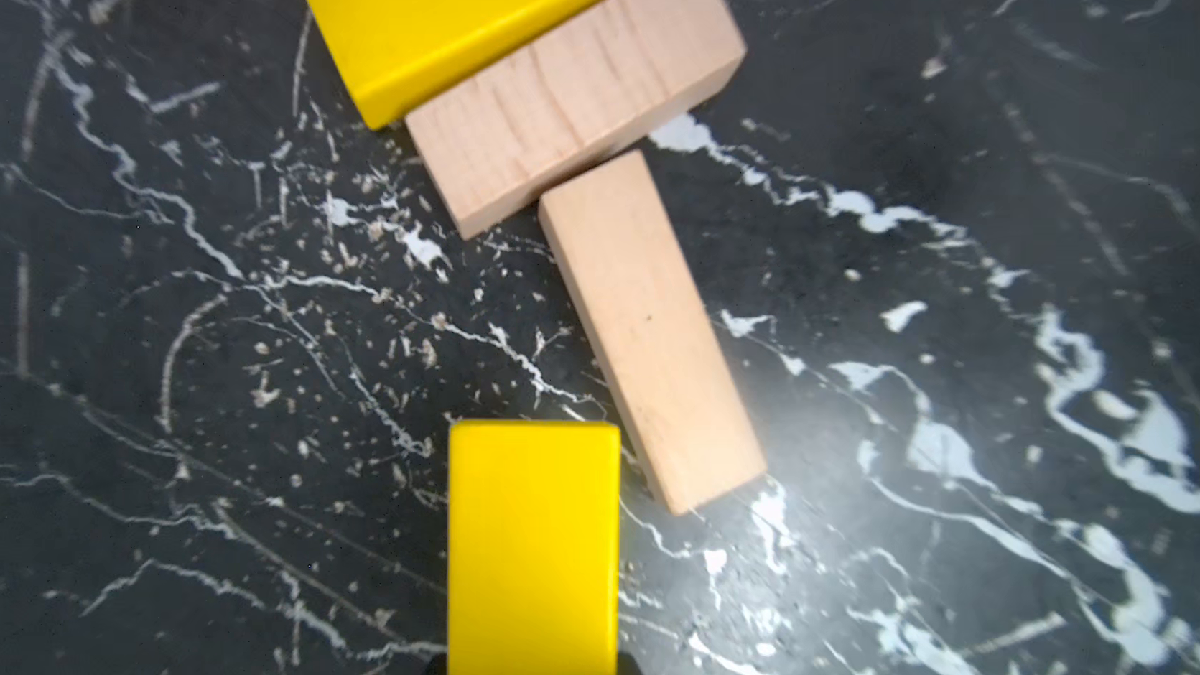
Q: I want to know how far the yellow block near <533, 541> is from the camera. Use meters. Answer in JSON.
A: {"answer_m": 0.077}
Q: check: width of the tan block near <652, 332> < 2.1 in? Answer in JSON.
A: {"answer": true}
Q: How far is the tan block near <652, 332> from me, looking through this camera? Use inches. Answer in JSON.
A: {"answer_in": 4.3}
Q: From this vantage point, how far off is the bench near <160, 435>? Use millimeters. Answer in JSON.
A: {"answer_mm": 119}
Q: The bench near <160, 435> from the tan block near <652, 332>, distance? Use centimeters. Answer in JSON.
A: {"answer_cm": 12.1}
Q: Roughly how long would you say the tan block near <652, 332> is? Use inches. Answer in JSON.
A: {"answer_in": 3.0}
